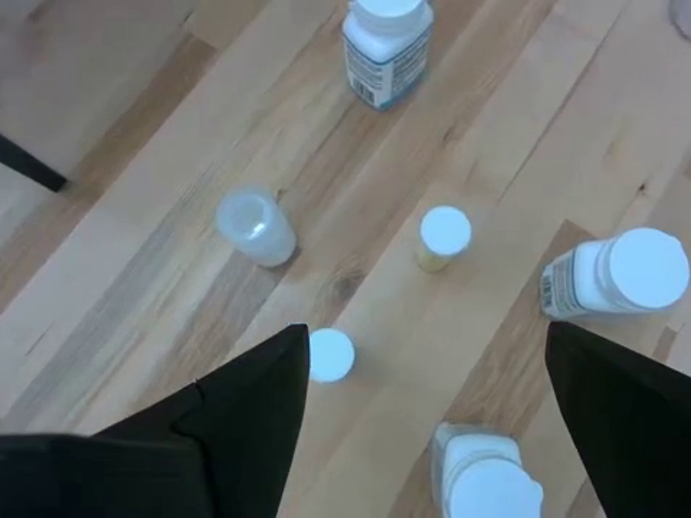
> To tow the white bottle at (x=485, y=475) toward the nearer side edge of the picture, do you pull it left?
No
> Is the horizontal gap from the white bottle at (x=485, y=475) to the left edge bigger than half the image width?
Yes
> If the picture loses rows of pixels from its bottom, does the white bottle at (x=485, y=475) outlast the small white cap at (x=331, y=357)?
No
